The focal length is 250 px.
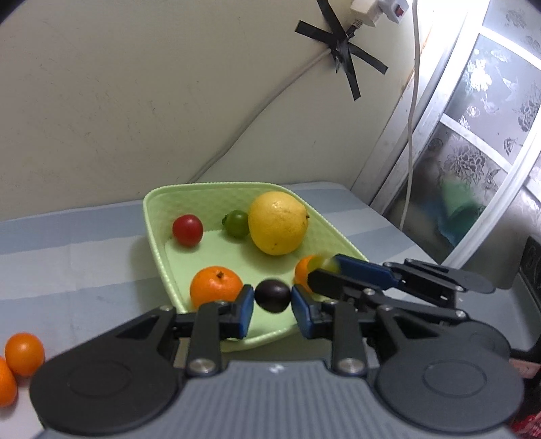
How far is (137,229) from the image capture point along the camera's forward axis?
241mm

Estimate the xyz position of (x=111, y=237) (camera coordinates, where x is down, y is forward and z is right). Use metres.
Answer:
(0.006, 0.218, -0.170)

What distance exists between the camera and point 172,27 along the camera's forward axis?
171 millimetres

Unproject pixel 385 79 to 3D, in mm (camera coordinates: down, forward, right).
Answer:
(-305, 399, 218)

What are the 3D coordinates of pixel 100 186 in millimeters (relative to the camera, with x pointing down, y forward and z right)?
(-54, 241, -210)

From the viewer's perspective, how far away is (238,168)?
361 mm

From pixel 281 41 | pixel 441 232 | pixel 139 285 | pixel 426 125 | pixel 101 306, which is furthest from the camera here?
pixel 441 232

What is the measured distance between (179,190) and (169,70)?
0.435 ft

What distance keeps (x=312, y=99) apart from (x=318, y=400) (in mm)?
387

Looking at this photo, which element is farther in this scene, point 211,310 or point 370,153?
point 370,153

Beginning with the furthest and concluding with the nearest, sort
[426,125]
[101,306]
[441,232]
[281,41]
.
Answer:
[441,232]
[426,125]
[281,41]
[101,306]

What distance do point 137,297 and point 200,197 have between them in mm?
121

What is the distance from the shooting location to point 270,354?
0.596ft

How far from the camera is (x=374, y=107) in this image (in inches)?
17.32

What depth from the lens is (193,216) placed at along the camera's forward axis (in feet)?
0.78

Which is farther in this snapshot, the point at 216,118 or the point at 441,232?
the point at 441,232

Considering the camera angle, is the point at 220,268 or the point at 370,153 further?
the point at 370,153

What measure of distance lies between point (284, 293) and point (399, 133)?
1.687 ft

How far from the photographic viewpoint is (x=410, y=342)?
0.06 meters

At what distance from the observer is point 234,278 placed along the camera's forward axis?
0.605 feet

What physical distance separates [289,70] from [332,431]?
358 millimetres

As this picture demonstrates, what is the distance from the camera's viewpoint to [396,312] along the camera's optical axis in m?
0.09

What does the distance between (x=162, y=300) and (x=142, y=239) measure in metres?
0.08
